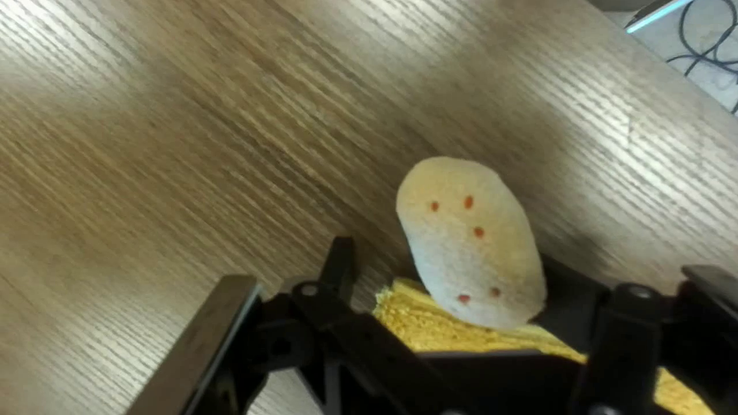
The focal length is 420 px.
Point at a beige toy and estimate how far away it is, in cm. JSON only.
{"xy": [459, 209], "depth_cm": 12.8}
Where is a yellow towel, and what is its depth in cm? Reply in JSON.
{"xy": [431, 332], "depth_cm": 15.2}
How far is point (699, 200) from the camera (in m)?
0.142
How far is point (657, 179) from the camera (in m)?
0.143
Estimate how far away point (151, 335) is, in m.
0.178
